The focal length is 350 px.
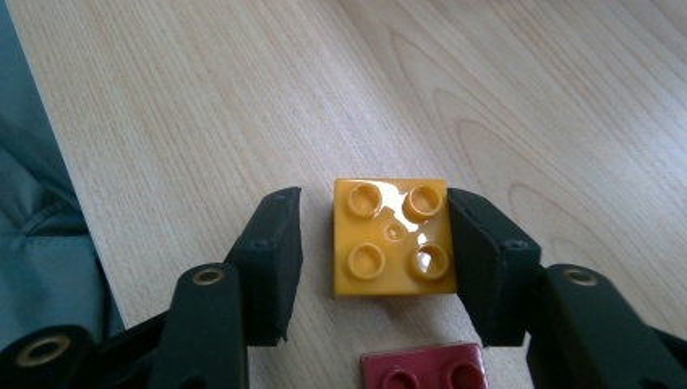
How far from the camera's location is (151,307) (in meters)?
0.10

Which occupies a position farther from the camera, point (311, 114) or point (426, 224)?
point (311, 114)

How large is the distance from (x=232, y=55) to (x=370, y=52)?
53 mm

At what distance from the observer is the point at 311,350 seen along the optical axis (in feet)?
0.33

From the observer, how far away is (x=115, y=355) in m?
0.06

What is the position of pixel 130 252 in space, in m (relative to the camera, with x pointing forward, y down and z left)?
(0.108, 0.017, 0.065)

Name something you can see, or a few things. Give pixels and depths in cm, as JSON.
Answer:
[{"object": "red brick", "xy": [425, 367], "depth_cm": 9.1}, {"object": "orange brick", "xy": [394, 237], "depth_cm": 9.7}]

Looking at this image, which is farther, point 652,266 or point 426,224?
point 652,266

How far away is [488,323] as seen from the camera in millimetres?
71

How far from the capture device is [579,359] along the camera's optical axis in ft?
0.17

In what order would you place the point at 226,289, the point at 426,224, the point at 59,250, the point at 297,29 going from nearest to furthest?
the point at 226,289 → the point at 426,224 → the point at 297,29 → the point at 59,250

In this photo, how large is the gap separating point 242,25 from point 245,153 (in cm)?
5.7

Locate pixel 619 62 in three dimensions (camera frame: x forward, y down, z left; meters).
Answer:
(0.142, -0.054, -0.113)

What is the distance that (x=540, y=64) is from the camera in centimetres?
13.9

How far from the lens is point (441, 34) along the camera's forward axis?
142mm

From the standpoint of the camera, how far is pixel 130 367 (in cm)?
6.2

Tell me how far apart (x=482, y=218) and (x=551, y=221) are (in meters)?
0.06
